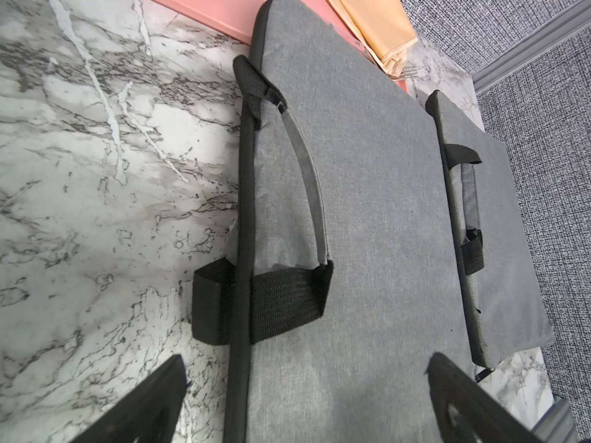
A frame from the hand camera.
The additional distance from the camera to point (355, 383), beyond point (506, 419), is 4.4in.
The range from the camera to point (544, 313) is 17.2in.
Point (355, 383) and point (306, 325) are 2.2in apart.
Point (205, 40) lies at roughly 8.7in from the camera.
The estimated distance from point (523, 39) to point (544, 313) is 22.8in.
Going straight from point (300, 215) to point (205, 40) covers 6.8in.
